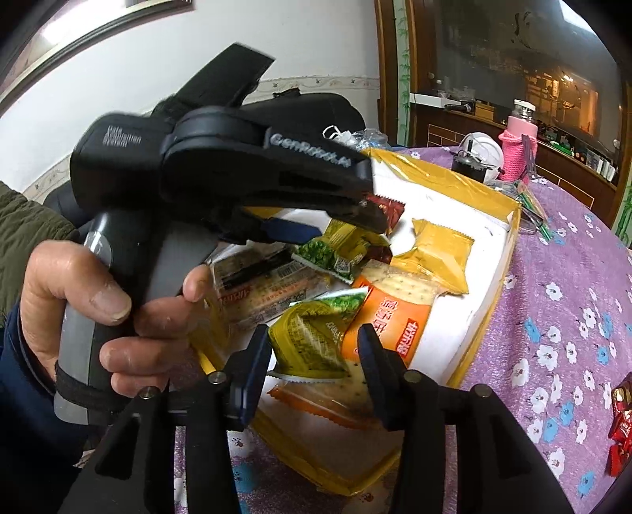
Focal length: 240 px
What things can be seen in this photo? Snack packets, a tray, a hand, gripper devices, a floral tablecloth, a pink bottle
How far from the camera would you say the surface at (427, 438) is in cm? Roughly is fine. 5 cm
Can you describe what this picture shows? A person's hand holds a black gripper device over a yellow-edged tray of wrapped snacks, on a table with a purple floral tablecloth.
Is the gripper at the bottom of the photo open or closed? The gripper is open.
